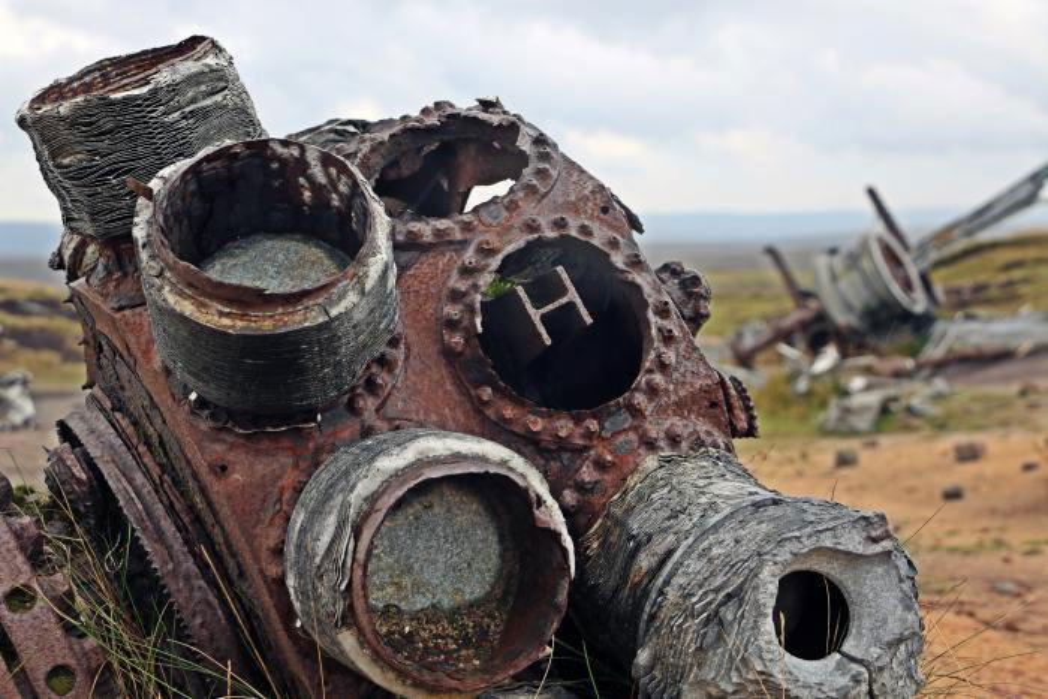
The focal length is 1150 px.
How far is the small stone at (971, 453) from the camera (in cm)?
1196.1
